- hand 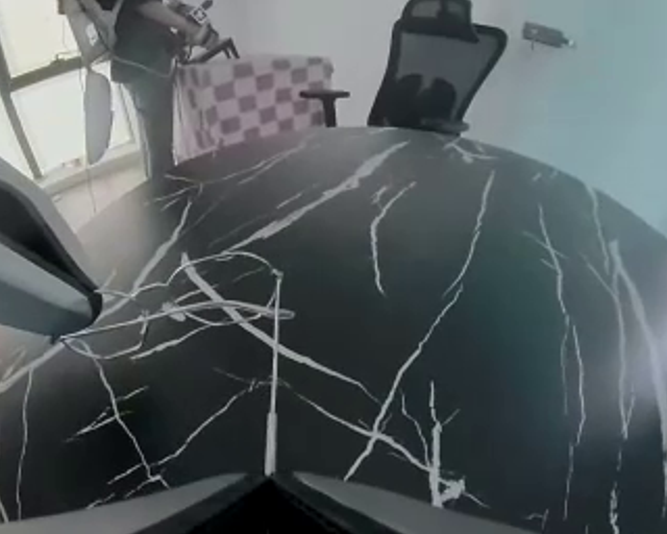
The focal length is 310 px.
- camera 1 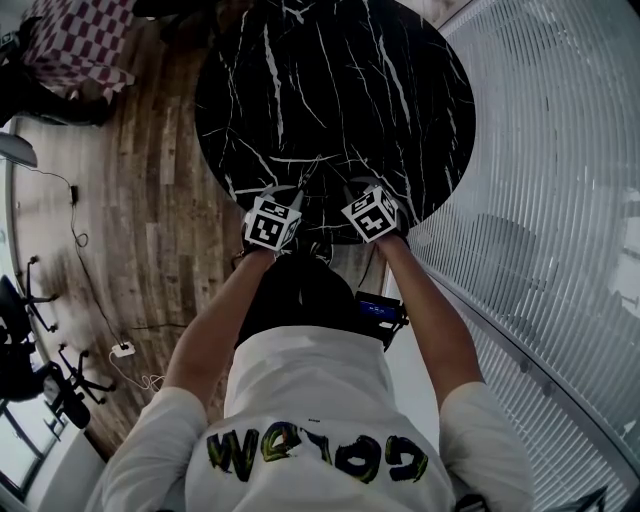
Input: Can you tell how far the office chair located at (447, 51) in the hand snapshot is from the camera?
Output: Estimated at 48.7 in.
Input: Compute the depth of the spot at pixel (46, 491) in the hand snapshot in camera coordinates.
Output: Looks like 3.5 in.
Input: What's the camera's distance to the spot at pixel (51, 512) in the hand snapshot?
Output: Looks like 3.3 in.
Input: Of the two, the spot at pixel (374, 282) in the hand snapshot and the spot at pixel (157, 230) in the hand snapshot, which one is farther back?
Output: The spot at pixel (157, 230) in the hand snapshot, I'd say.
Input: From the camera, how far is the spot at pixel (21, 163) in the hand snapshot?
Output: 72.1 in, roughly.
